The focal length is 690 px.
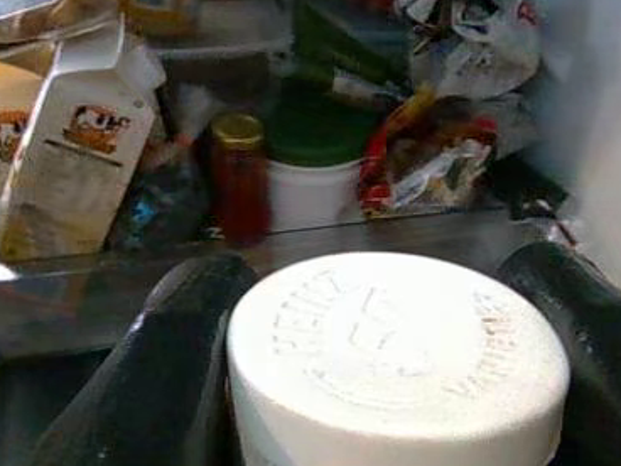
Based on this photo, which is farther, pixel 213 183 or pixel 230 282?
pixel 213 183

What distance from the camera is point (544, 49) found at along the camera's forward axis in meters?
0.547

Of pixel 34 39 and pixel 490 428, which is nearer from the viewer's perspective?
pixel 490 428

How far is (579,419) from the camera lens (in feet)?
0.220

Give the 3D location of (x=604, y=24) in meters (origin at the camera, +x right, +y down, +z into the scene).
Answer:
(0.209, -0.148, 0.480)

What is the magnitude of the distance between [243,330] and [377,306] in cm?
1.5

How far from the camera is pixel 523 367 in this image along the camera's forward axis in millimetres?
68

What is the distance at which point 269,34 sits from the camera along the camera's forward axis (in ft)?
1.711

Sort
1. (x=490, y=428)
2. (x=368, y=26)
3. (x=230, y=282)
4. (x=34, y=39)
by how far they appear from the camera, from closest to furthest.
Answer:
(x=490, y=428) < (x=230, y=282) < (x=34, y=39) < (x=368, y=26)

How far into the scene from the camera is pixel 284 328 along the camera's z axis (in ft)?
0.237

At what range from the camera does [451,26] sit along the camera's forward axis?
50.8cm

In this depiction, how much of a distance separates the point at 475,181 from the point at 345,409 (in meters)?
0.510

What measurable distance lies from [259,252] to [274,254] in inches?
0.51

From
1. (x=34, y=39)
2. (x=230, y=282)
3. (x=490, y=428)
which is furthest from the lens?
(x=34, y=39)

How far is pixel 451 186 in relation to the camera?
547 millimetres

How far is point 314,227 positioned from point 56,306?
0.687 feet

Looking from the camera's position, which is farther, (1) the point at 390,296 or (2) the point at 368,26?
(2) the point at 368,26

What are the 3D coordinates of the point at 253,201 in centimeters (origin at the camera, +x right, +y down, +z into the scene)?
(-4.3, -2.4, 53.2)

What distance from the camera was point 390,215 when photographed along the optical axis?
0.555m

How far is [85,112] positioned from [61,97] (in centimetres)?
1.7

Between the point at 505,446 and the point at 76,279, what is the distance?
50.0 cm

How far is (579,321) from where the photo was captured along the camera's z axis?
71 millimetres

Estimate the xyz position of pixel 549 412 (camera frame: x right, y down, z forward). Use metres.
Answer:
(0.022, 0.017, 0.064)
